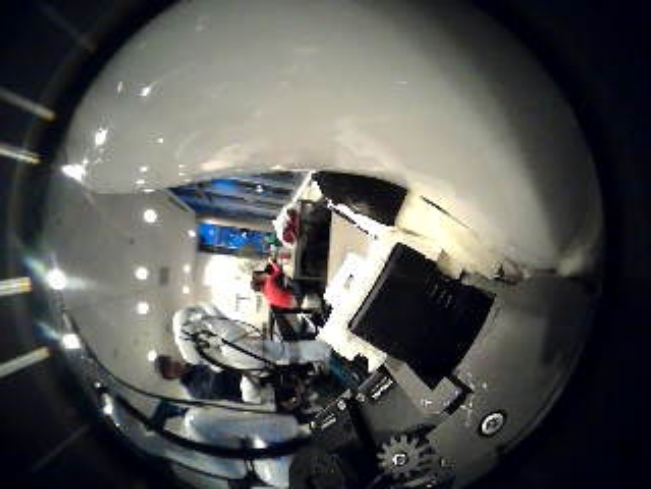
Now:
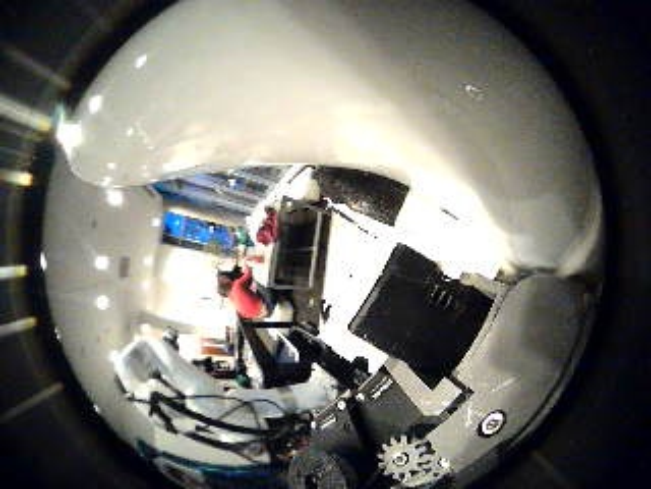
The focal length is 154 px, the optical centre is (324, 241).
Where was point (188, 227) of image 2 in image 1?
[222, 235]
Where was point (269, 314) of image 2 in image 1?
[299, 303]
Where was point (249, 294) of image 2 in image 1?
[280, 287]
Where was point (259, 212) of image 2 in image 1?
[283, 215]
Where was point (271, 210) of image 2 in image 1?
[293, 213]
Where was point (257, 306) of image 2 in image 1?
[288, 297]
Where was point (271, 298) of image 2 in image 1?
[299, 289]
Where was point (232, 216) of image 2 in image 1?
[263, 221]
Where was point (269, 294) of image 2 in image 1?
[297, 285]
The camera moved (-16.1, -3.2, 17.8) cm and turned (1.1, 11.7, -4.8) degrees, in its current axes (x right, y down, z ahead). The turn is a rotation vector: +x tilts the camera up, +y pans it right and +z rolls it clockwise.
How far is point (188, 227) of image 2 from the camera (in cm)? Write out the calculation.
Match in image 1: (222, 235)
Lens distortion: too large to triangulate
Depth ≈ 452.8 cm
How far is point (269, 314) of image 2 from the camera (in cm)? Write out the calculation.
Match in image 1: (299, 303)
Lens distortion: too large to triangulate
Depth ≈ 186.2 cm
